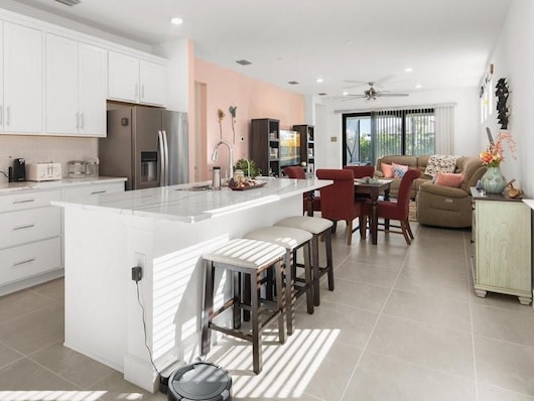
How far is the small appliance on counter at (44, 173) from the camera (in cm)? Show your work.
Edge pixels: (26, 172), (62, 171)
Actual span ~ 35.9 cm
Span in pixels = sqrt((62 - 26)**2 + (172 - 171)**2) = 36 px
Focal length ~ 400 px
Distance from the camera = focal length * actual span / span in pixels = 400 * 35.9 / 36 = 398.9 cm
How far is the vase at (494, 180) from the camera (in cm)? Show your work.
Edge pixels: (493, 166), (493, 194)
Actual span ~ 24.4 cm
Span in pixels = 194 - 166 = 28 px
Distance from the camera = focal length * actual span / span in pixels = 400 * 24.4 / 28 = 348.6 cm
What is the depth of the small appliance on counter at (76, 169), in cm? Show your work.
Edge pixels: (67, 169), (86, 169)
Actual span ~ 21.2 cm
Span in pixels = 86 - 67 = 19 px
Distance from the camera = focal length * actual span / span in pixels = 400 * 21.2 / 19 = 446.3 cm
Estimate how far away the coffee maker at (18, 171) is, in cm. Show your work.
Edge pixels: (16, 157), (16, 182)
Actual span ~ 24.0 cm
Span in pixels = 182 - 157 = 25 px
Distance from the camera = focal length * actual span / span in pixels = 400 * 24.0 / 25 = 384.0 cm
